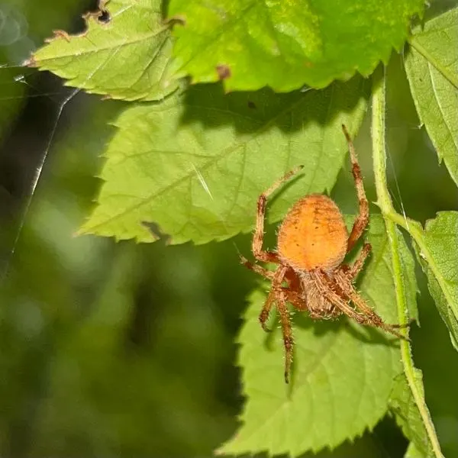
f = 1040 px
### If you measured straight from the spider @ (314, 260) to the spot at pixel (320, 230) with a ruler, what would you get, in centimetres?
0.8 centimetres

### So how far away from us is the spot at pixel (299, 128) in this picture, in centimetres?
11.9 centimetres

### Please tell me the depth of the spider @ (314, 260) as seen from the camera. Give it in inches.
5.4 inches

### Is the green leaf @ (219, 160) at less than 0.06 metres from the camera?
Nope

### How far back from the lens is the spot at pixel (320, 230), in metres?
0.129 metres

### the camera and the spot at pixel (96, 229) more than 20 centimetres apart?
Nope

